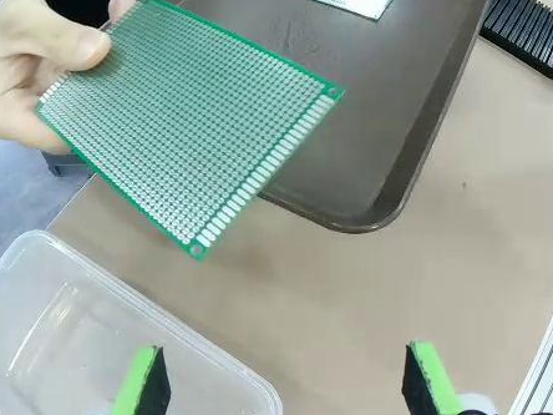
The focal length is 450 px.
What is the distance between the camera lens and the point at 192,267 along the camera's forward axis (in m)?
0.507

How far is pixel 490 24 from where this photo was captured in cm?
65.9

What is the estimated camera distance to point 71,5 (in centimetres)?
55.5

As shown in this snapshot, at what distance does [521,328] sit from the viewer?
47.0 cm

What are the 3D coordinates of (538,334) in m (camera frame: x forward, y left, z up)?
(0.466, -0.318, -0.153)

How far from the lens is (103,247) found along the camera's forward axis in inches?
20.42

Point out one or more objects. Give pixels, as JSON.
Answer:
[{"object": "clear tub", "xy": [41, 333]}]

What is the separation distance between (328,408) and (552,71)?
624 mm

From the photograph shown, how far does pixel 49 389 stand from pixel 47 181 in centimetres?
130.2

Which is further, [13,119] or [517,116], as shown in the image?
[517,116]

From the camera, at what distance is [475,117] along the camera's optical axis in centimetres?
60.0

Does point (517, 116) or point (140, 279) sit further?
point (517, 116)

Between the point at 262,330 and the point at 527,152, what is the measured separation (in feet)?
1.462

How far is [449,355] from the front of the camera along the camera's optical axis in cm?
46.1

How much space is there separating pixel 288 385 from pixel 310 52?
1.113ft

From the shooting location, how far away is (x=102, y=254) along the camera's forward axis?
515 millimetres

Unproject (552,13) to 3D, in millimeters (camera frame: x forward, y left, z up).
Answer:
(685, -521, 373)

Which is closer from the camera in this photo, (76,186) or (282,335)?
(282,335)
